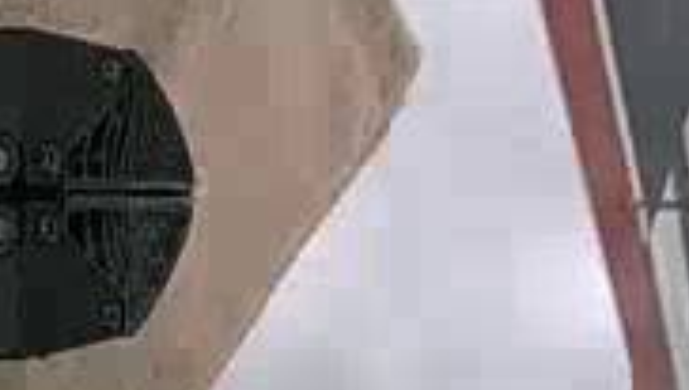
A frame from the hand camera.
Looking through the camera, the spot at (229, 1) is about 308 mm away.
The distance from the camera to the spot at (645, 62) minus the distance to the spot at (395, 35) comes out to 3305 mm.
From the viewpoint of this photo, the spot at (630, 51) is 3487 mm away.
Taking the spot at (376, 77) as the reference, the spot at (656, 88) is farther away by 3468 mm.
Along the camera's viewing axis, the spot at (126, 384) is 285 mm out.
